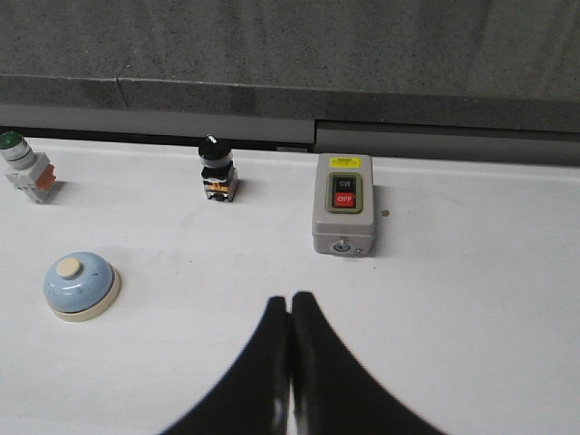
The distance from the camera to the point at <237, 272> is 439 millimeters.
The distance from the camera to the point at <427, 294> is 416 millimeters.
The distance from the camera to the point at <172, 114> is 550 millimeters.
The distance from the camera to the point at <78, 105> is 533 millimeters.
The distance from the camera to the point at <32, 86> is 521 millimeters.
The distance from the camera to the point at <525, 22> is 581 millimeters.
